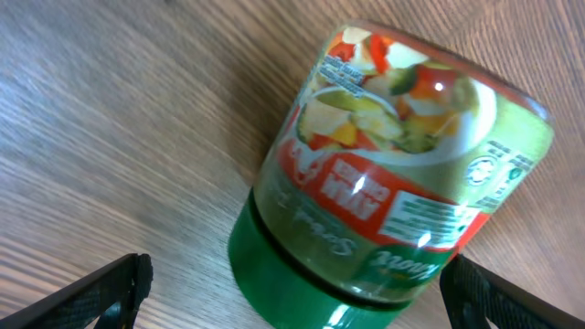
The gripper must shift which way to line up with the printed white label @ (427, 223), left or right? right
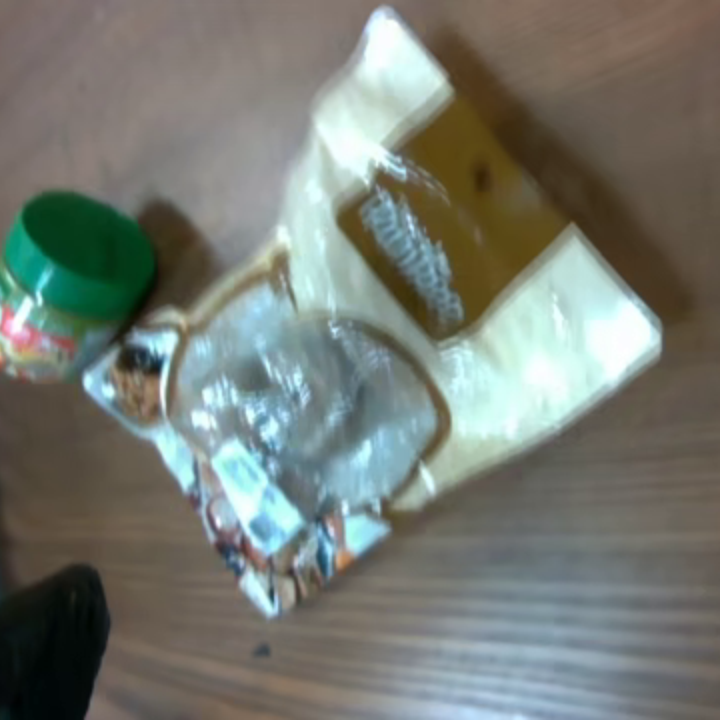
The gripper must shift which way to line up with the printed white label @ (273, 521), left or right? left
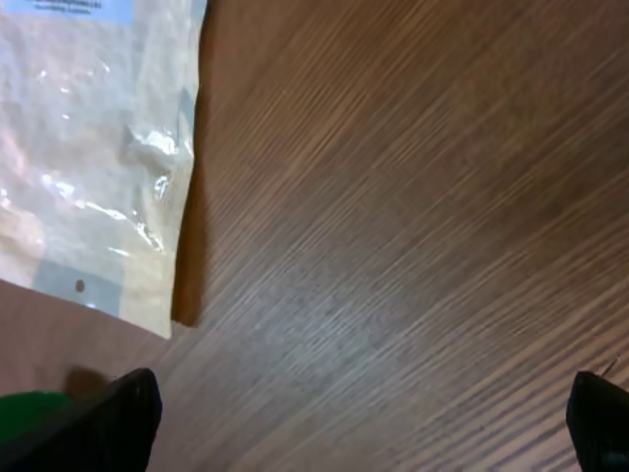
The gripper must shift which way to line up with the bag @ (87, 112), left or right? left
